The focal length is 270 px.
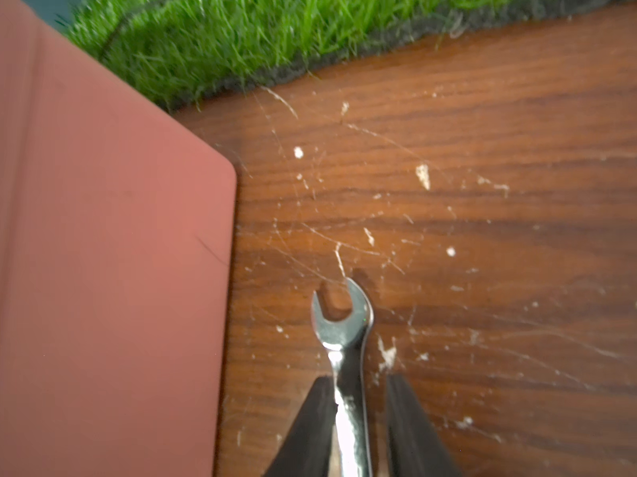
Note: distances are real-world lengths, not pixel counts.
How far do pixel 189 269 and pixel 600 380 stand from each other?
0.487 ft

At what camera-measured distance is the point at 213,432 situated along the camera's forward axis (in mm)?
119

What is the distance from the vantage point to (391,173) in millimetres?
113

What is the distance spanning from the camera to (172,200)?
0.106 meters

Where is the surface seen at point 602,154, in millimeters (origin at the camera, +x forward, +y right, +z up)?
(85, 100, 28)

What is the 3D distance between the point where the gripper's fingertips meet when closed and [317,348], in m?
0.023

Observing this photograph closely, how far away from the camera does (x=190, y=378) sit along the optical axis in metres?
0.109

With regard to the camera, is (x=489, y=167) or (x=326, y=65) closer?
(x=489, y=167)

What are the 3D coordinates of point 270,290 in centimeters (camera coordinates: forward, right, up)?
(12.8, -2.1, -2.3)

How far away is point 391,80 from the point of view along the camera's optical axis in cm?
11.8

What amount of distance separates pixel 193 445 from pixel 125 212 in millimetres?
86

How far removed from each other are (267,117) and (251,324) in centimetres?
9.7

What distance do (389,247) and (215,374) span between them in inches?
3.59

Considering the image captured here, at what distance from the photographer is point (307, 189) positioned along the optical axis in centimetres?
12.7

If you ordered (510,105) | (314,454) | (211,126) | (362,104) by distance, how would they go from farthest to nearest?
(211,126), (362,104), (510,105), (314,454)

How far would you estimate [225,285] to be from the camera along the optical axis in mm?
128

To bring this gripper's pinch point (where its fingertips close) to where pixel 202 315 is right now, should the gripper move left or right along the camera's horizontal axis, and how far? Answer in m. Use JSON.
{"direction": "left", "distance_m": 0.056}

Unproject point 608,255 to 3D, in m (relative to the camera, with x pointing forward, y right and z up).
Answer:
(0.081, 0.097, -0.005)

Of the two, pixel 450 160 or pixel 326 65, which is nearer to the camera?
pixel 450 160

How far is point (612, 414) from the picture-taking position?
0.250 feet

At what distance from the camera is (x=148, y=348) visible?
0.310ft

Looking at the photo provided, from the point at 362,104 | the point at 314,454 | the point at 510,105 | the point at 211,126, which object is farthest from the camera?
the point at 211,126

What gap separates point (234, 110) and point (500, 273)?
14.7 cm

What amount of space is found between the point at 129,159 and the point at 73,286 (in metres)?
0.039

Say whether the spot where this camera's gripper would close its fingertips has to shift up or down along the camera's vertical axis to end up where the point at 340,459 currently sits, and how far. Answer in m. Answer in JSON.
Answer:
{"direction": "down", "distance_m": 0.026}

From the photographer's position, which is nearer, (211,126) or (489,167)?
(489,167)

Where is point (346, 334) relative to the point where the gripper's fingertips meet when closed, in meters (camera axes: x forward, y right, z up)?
(0.008, 0.002, 0.016)
